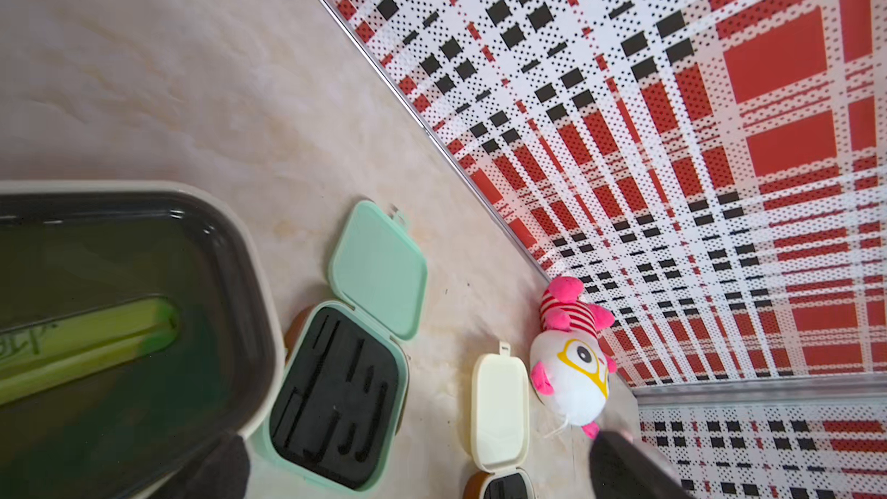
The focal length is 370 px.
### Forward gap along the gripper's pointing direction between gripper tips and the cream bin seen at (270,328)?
81mm

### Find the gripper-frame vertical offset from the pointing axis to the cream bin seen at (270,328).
down by 28mm

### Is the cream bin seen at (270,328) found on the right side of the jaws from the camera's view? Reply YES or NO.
NO

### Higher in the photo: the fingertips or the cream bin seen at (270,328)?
the cream bin seen at (270,328)

